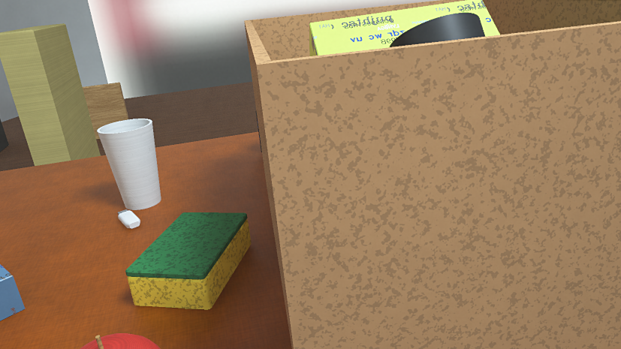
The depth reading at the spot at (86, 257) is 20.5 inches.
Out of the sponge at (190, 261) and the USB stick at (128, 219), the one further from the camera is the USB stick.
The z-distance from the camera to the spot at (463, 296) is 11.3 inches.
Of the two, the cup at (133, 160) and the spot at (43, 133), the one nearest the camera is the cup at (133, 160).
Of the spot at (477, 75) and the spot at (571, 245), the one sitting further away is the spot at (571, 245).
